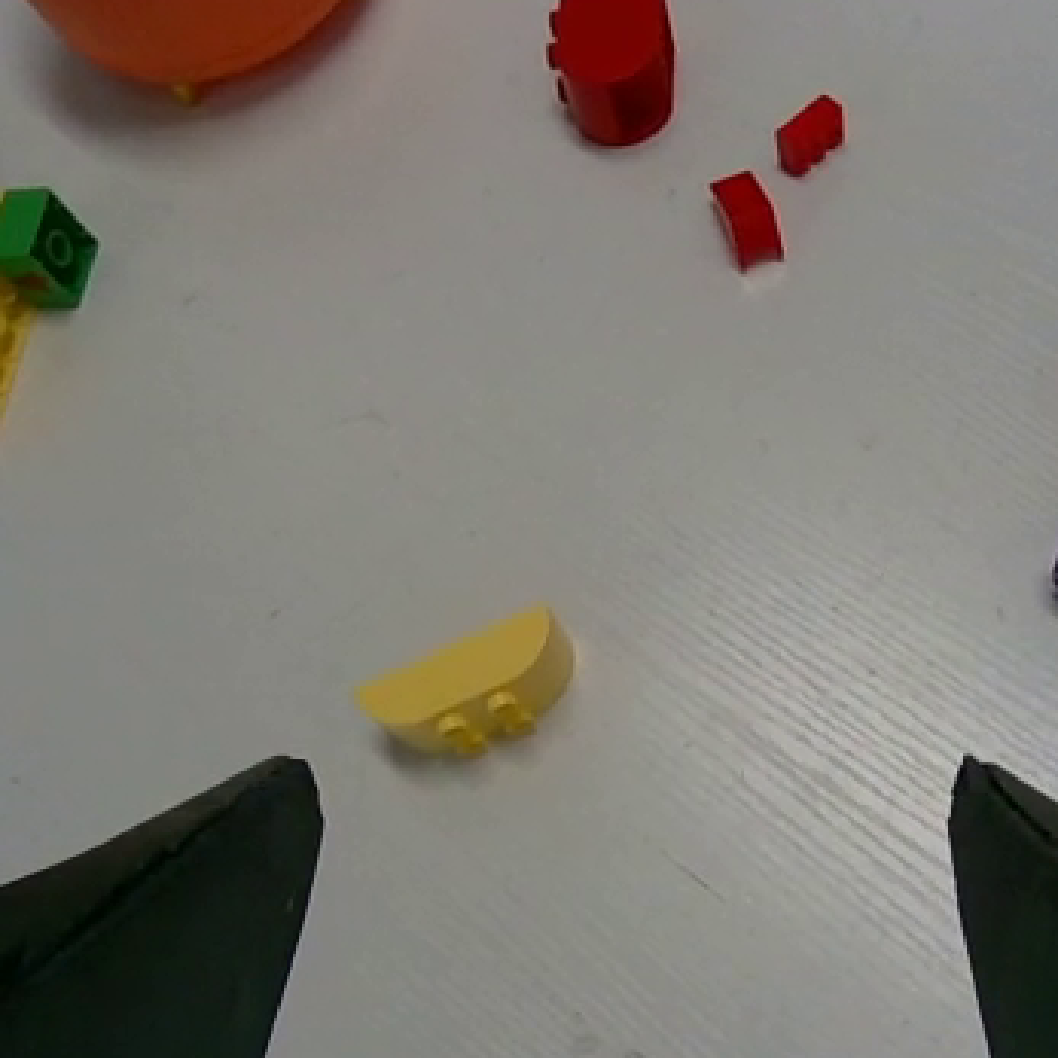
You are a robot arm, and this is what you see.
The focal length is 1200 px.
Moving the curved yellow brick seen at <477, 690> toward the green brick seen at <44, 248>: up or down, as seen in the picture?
Up
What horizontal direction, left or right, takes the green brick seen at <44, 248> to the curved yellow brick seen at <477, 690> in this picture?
Right
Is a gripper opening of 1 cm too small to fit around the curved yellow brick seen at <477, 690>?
Yes
